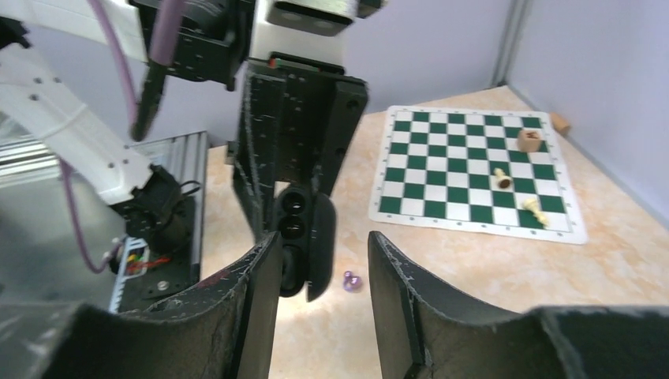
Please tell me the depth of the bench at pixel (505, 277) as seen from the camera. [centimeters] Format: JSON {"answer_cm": 48.0}
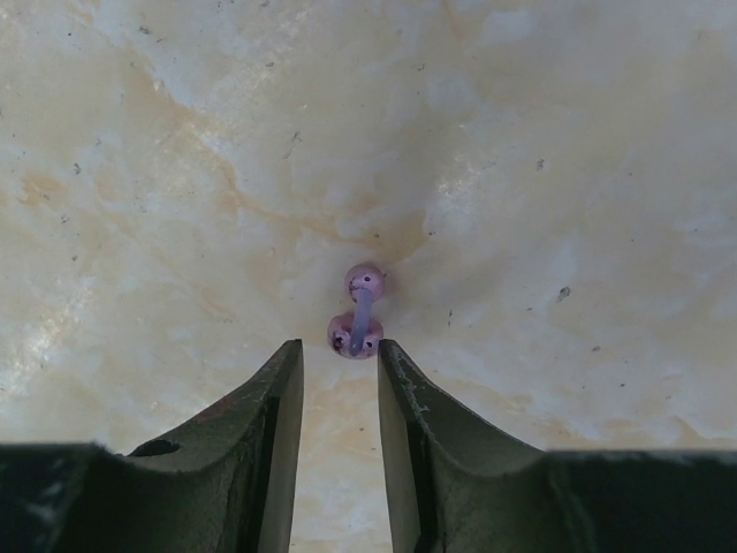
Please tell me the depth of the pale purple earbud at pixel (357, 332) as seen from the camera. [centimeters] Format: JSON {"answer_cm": 16.3}
